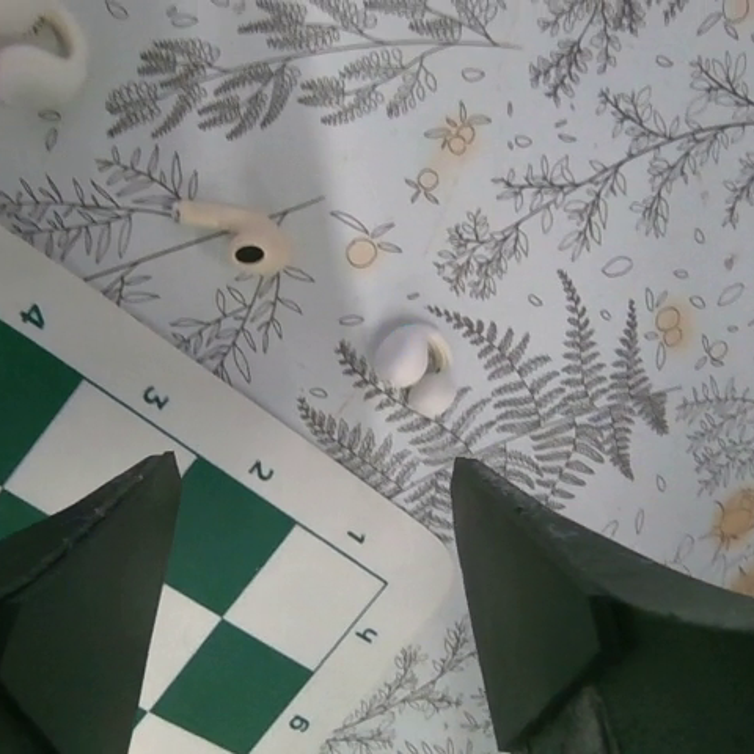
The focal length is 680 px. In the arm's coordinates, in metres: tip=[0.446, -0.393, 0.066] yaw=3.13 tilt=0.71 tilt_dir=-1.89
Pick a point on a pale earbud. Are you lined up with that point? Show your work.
Pale earbud: pixel (413, 357)
Where the gripper would land if lowered vertically: (272, 417)
Offset right in the image ≈ 0.038 m
Offset up in the image ≈ 0.017 m
Image right, in the arm's axes = (cos(yaw), sin(yaw)) = (cos(3.13), sin(3.13)) = (-1.000, 0.012)
Image up, in the arm's axes = (-sin(yaw), cos(yaw)) = (-0.012, -1.000)
Move = offset right × image right + offset up × image up = 0.038 × (-1.000, 0.012) + 0.017 × (-0.012, -1.000) = (-0.038, -0.017) m
Target = tip + move = (0.446, -0.393) + (-0.038, -0.017) = (0.408, -0.410) m
Distance to move = √((-0.038)² + (-0.017)²) = 0.042 m
Lined up (within 0.02 m)? 0.042 ≥ 0.02, so no
